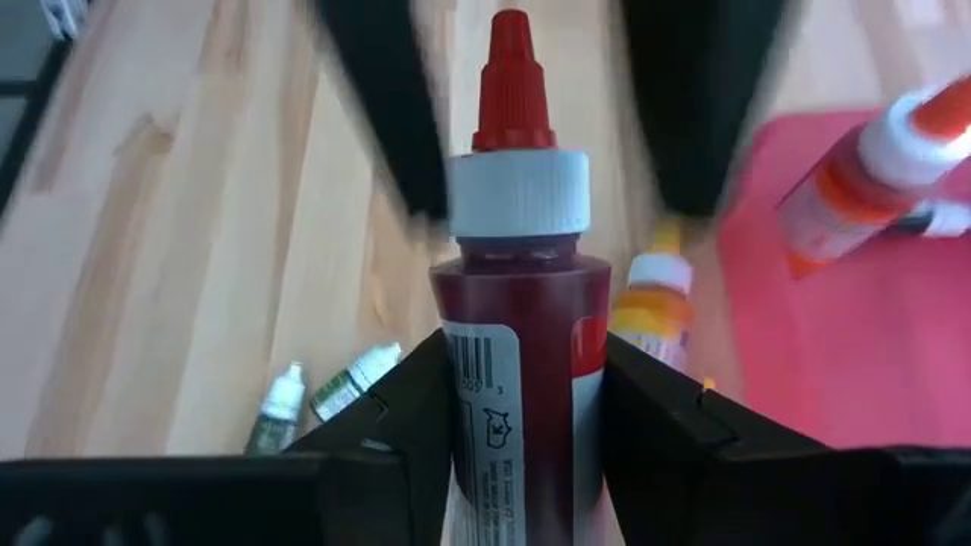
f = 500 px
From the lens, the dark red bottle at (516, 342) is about 8 centimeters away.
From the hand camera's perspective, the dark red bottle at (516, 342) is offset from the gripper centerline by 2 centimeters up.
